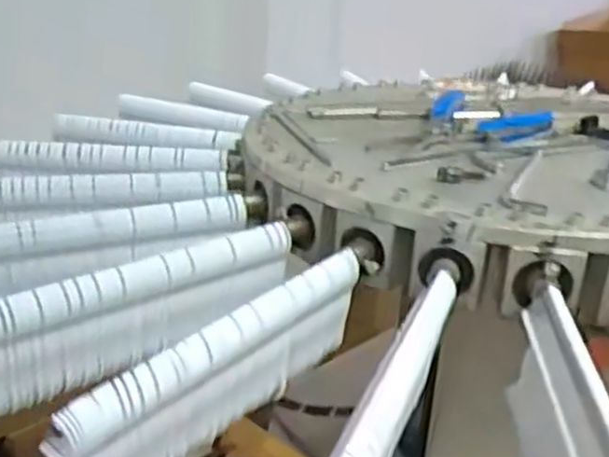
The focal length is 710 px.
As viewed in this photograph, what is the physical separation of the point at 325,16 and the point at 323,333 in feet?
6.143

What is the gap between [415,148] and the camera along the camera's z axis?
1.739 feet

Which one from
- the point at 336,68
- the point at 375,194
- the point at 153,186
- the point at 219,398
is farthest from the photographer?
the point at 336,68

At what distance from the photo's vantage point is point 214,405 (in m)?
0.355

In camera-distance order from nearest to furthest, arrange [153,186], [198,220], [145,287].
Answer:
[145,287], [198,220], [153,186]

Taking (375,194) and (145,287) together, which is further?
(375,194)

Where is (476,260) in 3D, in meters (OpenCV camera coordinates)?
(0.097, 0.019, 0.412)

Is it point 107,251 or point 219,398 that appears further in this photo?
point 107,251

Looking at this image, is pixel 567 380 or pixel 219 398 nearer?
pixel 567 380

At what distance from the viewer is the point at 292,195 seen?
47.9cm

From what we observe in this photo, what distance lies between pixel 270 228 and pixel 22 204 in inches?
8.10

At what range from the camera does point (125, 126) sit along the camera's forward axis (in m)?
0.691

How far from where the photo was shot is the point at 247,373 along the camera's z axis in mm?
371

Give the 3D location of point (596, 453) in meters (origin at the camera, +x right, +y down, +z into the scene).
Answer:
(0.111, 0.086, 0.277)

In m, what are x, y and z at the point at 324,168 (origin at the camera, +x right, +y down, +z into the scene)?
(0.013, -0.040, 0.483)

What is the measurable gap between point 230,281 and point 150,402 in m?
0.146

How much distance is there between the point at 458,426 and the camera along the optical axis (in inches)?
23.26

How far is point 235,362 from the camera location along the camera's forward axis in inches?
13.94

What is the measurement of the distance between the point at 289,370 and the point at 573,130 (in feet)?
1.056

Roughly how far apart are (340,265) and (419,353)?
0.298ft

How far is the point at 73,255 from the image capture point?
0.472 metres

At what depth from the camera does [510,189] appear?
0.455 m

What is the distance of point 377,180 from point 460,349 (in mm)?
185
